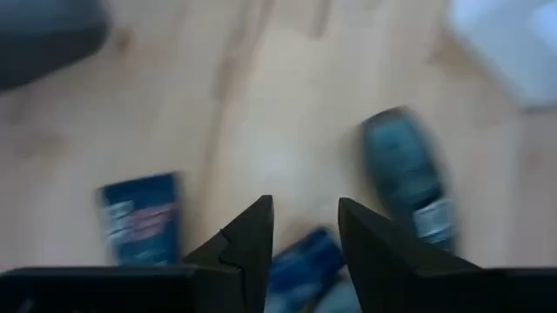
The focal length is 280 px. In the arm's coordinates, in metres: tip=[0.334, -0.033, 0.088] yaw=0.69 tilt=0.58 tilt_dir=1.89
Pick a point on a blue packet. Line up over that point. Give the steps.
Blue packet: pixel (139, 217)
Spot straight below the gripper: (270, 210)
Offset right in the picture ~ -0.076 m
Offset up in the picture ~ -0.004 m
Picture right, in the arm's axes = (cos(yaw), sin(yaw)) = (cos(0.69), sin(0.69)) = (0.771, 0.637)
Picture up, in the arm's axes = (-sin(yaw), cos(yaw)) = (-0.637, 0.771)
Move = offset right * picture right + offset up * picture up = -0.076 * (0.771, 0.637) + (-0.004) * (-0.637, 0.771) = (-0.056, -0.051) m
New position = tip + move = (0.334, -0.033) + (-0.056, -0.051) = (0.278, -0.084) m
Length of the move = sqrt((-0.056)**2 + (-0.051)**2) = 0.076 m
Lined up already (within 0.02 m)? 0.076 >= 0.02, so no
